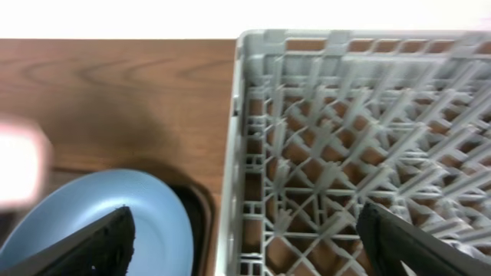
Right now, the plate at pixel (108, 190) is 272 mm from the gripper tips.
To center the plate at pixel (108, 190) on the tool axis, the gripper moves 168 mm to the left and 117 mm down.
